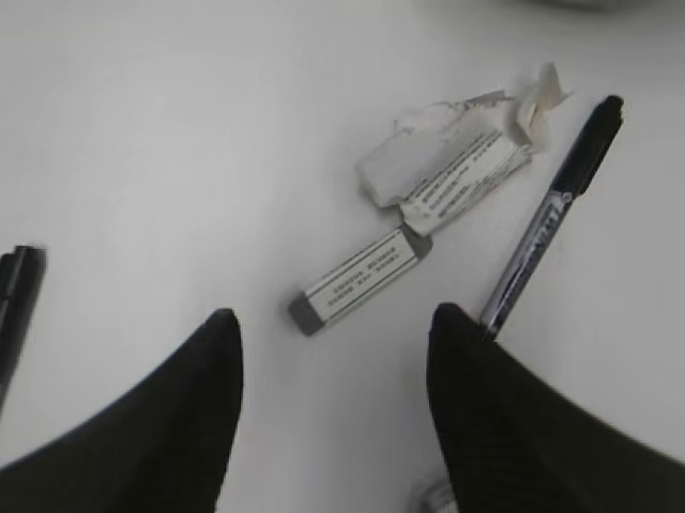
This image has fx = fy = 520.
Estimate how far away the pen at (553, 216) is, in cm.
20.4
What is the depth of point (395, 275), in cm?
20.7
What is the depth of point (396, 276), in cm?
20.8
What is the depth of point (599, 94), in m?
0.23
